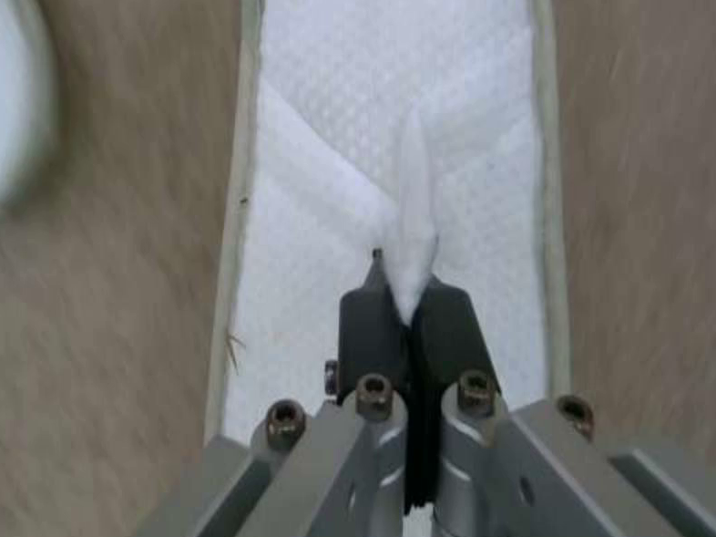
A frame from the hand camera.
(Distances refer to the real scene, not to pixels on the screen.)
### Pixel <678, 253> to pixel <138, 351>, how far? Tell me briefly.
My estimate is 25.4 cm.

### I'm wondering how far pixel <659, 113> is from pixel <131, 266>. Tell me briefly.
approx 25.4 cm

### Distance of pixel <678, 253> from the lens? Tell me briefly.
Looks like 19.1 cm.

### Work out how far pixel <61, 517> is from the camera's viewpoint. Tell me briefly.
About 22.2 cm from the camera.

### Could you tell me how far apart pixel <47, 536> and pixel <61, 517> really are? Tell me briefly.
About 1.1 cm, straight-line.

### Say the depth of pixel <138, 351>. Tell me briefly.
I'd say 22.0 cm.

### Need depth of pixel <659, 113> from the camera. Tell me briefly.
That's 19.4 cm.

### Report the depth value at pixel <210, 406>. Tell me briefly.
Close to 21.4 cm.

